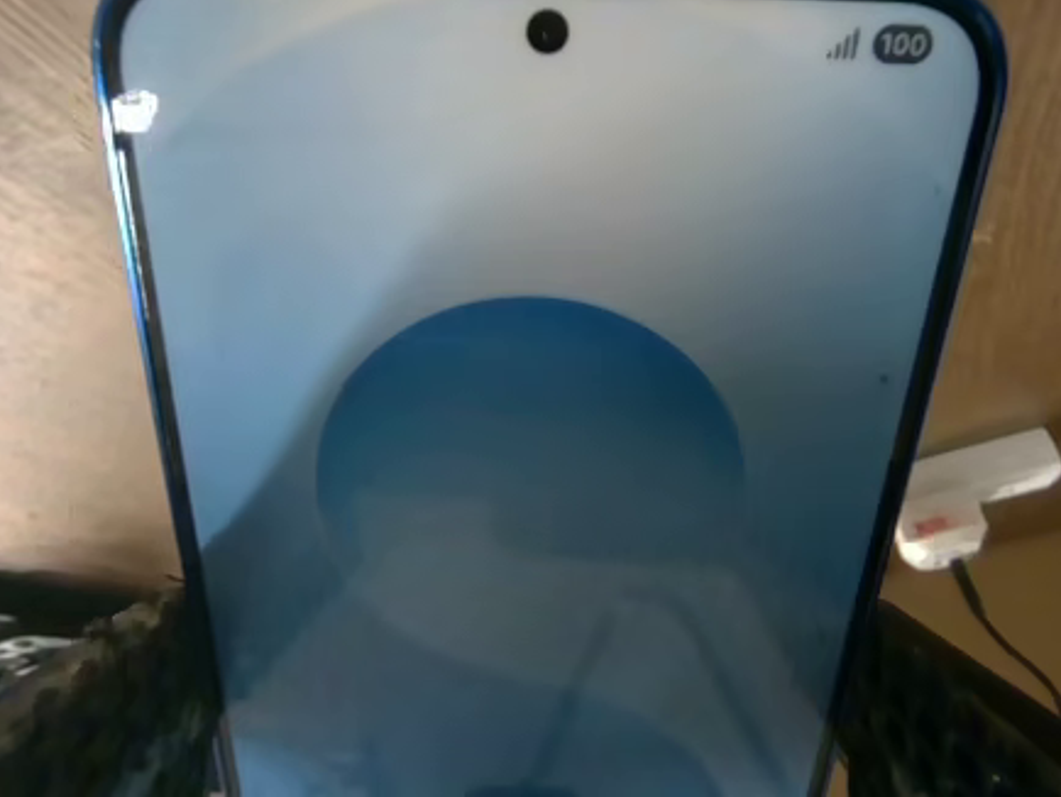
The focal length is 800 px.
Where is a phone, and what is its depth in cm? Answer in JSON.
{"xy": [551, 201], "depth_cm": 7.0}
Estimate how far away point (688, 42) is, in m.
0.064
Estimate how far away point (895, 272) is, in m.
0.072
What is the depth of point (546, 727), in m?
0.096
